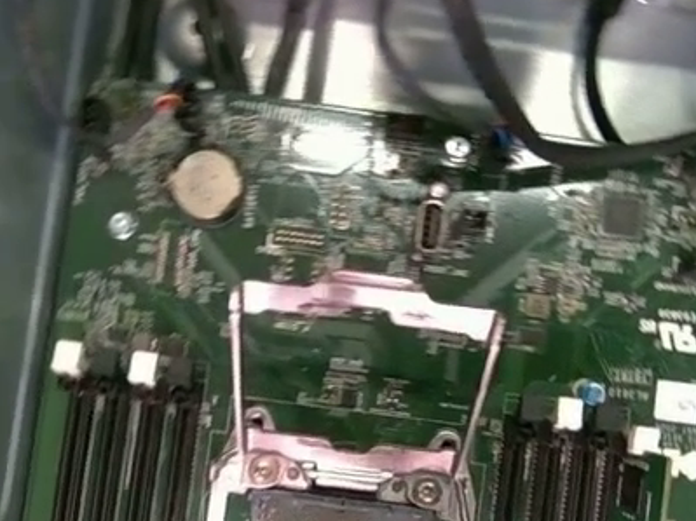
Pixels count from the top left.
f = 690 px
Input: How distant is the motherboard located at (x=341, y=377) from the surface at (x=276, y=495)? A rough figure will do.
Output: ~4 centimetres
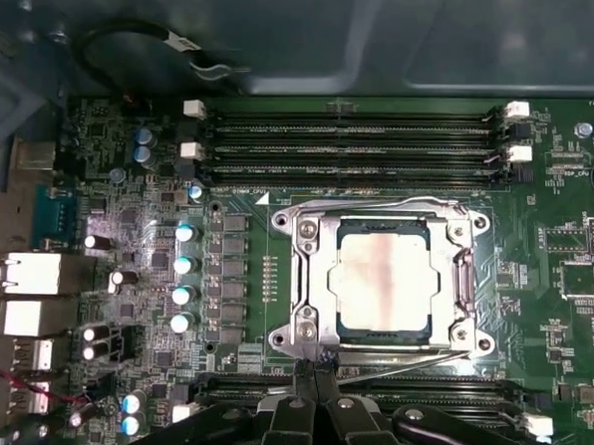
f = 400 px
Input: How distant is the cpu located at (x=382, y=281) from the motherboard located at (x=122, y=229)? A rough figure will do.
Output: ~13 centimetres
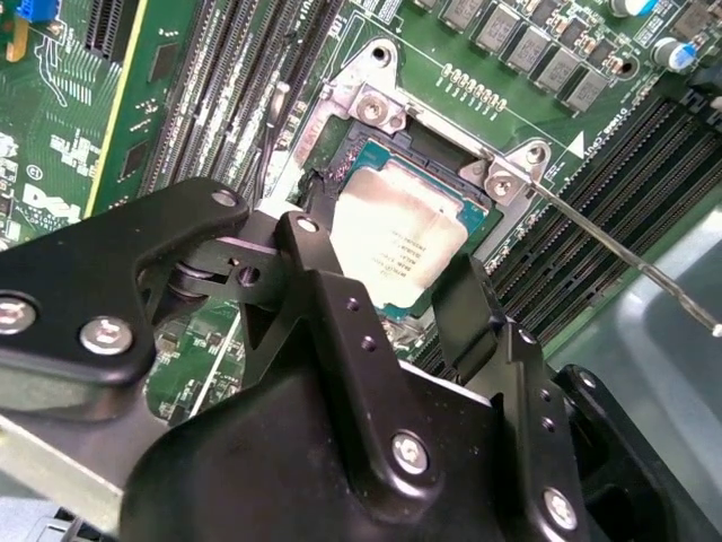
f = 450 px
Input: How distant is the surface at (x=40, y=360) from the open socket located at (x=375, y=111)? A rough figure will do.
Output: ~10 centimetres
